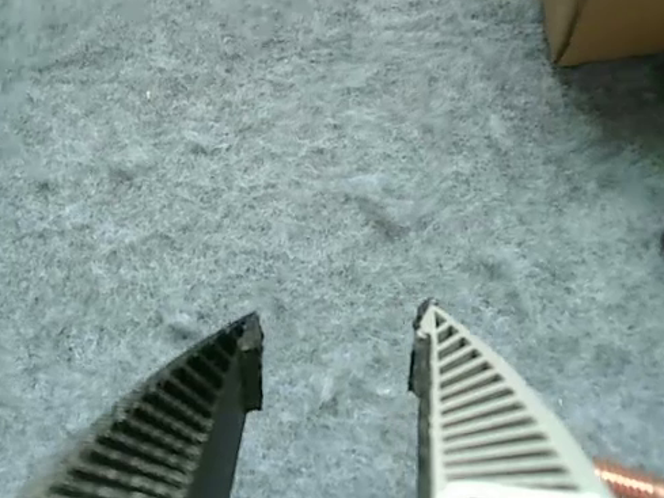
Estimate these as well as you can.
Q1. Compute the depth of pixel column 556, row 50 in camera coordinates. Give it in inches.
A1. Roughly 6.7in from the viewpoint.

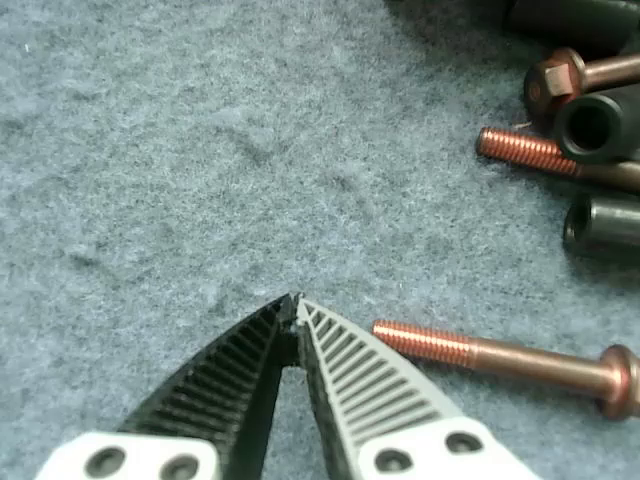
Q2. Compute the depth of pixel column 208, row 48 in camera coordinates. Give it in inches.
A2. Roughly 6.0in from the viewpoint.

